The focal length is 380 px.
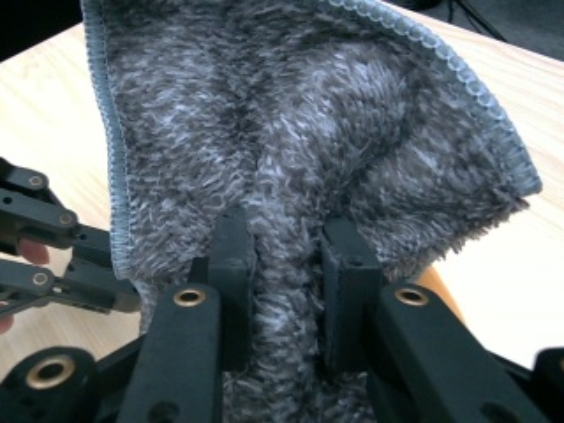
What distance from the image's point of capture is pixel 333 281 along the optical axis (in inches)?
3.08

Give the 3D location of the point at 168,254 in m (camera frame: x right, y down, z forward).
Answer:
(-0.030, 0.011, 0.097)

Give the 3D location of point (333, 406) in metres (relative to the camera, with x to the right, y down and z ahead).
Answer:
(0.012, 0.044, 0.088)

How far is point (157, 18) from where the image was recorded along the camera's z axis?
9.1 cm

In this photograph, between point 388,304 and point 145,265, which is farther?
point 145,265

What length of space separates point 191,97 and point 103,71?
23mm

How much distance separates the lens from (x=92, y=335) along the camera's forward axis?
23.6 centimetres

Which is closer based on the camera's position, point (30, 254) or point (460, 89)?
point (460, 89)

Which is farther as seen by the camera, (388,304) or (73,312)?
(73,312)

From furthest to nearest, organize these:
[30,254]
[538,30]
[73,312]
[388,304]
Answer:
1. [538,30]
2. [73,312]
3. [30,254]
4. [388,304]

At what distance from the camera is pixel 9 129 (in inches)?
14.18

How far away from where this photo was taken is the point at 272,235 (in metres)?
0.089

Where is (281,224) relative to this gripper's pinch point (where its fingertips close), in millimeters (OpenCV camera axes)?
(2, -3, -23)

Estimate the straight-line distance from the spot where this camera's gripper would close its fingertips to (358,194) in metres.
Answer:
0.027

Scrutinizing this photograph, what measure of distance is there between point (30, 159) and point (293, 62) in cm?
33.4

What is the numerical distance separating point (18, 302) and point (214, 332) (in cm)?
12.6

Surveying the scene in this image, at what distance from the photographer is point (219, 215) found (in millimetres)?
94

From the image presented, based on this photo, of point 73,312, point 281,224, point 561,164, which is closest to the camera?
point 281,224

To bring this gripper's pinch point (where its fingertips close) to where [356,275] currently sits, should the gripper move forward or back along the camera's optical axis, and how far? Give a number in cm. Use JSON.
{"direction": "back", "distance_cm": 3.7}

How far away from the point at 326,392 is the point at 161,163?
6.8cm

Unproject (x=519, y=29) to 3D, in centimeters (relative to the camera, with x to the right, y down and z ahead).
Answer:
(88.2, -68.4, 151.5)

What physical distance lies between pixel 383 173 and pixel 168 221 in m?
0.056

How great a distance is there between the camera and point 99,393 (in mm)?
58

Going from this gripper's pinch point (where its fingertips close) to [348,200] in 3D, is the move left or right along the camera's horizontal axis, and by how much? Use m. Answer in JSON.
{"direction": "right", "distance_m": 0.018}

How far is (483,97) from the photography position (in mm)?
89

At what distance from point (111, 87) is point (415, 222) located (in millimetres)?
84

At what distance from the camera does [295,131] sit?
93mm
